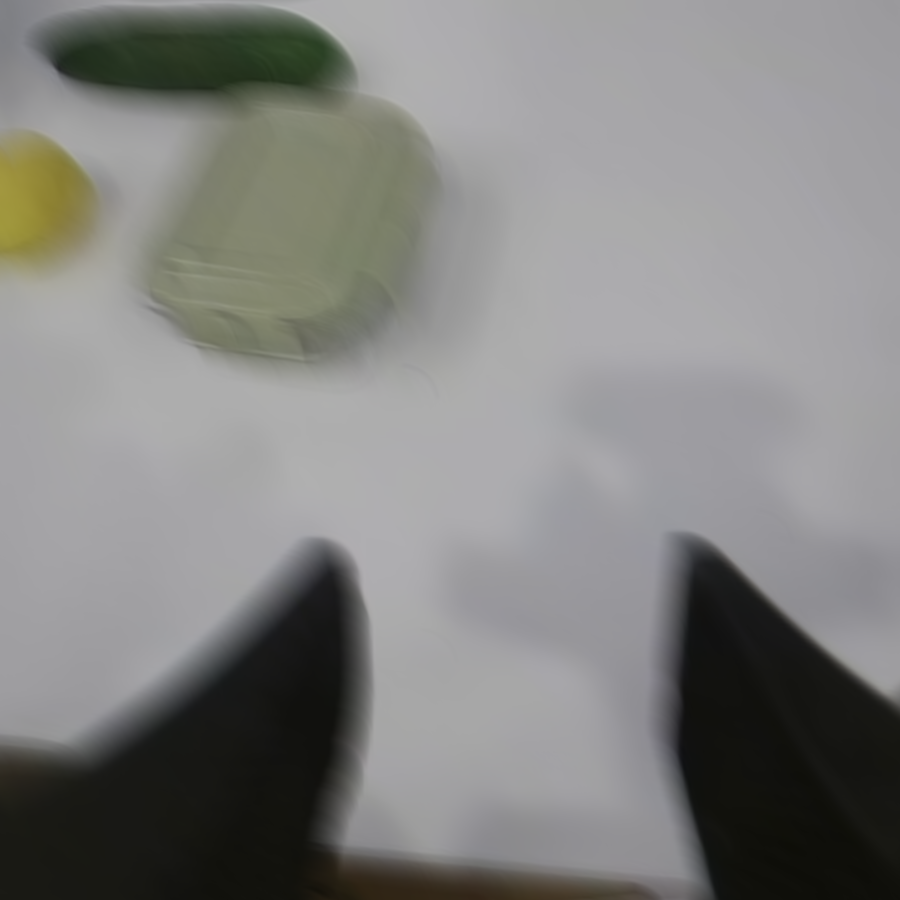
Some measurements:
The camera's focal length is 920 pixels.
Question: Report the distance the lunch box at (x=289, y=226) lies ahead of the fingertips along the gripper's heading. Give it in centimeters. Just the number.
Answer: 30.2

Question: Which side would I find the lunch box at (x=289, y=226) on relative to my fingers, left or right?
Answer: left

